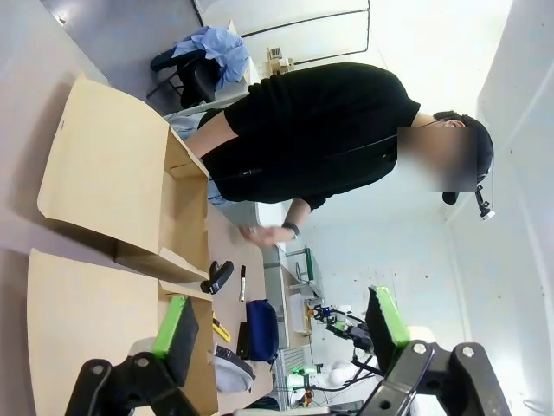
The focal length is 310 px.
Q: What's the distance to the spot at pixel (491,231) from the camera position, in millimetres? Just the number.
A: 2726
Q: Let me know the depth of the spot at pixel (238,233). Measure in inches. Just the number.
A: 42.4
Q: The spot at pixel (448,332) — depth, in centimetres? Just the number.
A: 317.2
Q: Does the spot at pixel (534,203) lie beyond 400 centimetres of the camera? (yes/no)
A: No.
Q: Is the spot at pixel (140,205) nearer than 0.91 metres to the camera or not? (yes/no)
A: Yes.
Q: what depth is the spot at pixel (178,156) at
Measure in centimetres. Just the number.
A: 60.4
